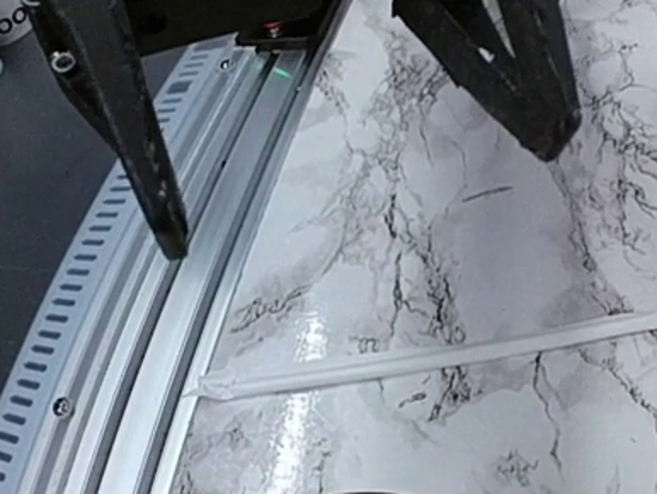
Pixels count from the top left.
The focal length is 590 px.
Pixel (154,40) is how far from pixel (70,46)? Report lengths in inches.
2.5in
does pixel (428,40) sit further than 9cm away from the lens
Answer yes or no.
yes
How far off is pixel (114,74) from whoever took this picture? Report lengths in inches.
3.1in
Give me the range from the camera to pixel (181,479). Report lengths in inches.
9.5in
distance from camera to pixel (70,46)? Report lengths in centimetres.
8.2cm
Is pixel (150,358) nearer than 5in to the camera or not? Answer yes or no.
no
